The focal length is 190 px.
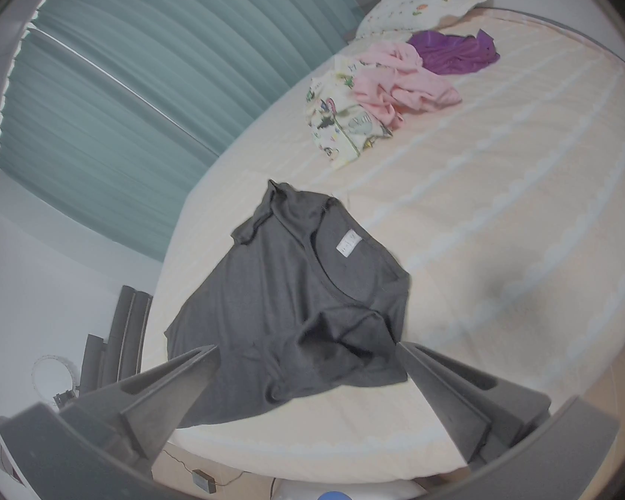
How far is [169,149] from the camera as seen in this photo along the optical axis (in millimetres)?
1257

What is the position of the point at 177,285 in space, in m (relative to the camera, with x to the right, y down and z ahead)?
(-0.465, 0.122, 0.573)

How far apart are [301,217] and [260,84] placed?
4.702ft

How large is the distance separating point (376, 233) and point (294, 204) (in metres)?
0.162

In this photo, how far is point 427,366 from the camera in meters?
0.062

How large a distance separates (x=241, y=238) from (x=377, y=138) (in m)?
0.317

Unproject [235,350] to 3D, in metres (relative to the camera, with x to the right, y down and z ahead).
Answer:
(-0.121, 0.161, 0.273)

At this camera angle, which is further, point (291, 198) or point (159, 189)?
point (159, 189)

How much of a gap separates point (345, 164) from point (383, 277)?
215 millimetres

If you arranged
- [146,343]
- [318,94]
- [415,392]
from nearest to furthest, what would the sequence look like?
1. [415,392]
2. [318,94]
3. [146,343]

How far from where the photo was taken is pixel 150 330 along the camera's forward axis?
1.991 feet

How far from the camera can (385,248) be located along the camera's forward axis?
21.2cm

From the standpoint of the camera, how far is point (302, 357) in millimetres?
150

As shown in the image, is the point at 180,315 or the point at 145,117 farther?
the point at 145,117

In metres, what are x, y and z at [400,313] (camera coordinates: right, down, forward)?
(0.082, 0.058, 0.166)

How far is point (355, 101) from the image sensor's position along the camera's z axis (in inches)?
10.65

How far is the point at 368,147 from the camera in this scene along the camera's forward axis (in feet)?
0.993

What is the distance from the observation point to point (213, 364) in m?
0.078

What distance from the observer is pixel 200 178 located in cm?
153.8

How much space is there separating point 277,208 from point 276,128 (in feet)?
1.627

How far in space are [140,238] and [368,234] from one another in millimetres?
2573

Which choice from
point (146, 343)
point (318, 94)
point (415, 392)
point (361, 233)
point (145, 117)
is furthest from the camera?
point (145, 117)

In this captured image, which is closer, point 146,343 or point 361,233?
point 361,233
